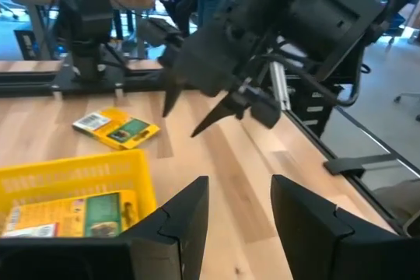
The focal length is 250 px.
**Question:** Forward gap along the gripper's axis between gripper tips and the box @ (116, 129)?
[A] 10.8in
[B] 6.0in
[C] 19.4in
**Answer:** A

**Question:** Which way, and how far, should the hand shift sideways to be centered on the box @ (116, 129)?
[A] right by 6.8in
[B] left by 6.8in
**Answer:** B

